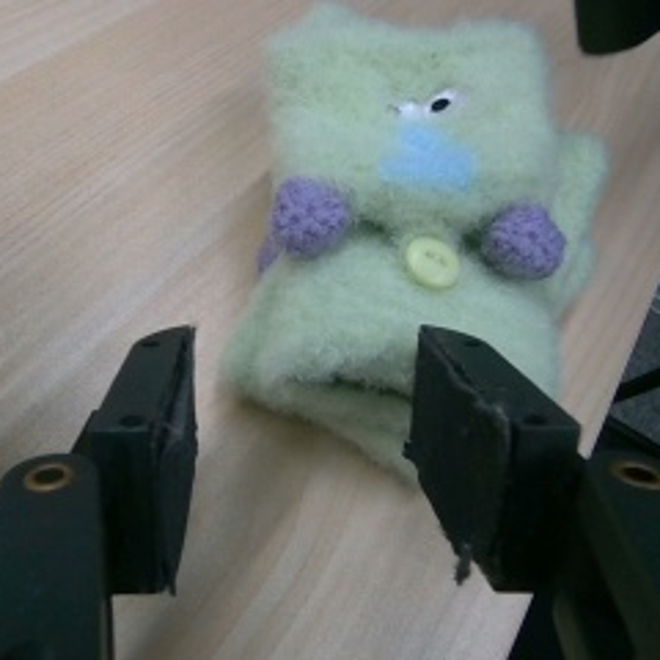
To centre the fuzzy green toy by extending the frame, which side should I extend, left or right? right
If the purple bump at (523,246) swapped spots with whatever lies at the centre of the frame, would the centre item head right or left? right
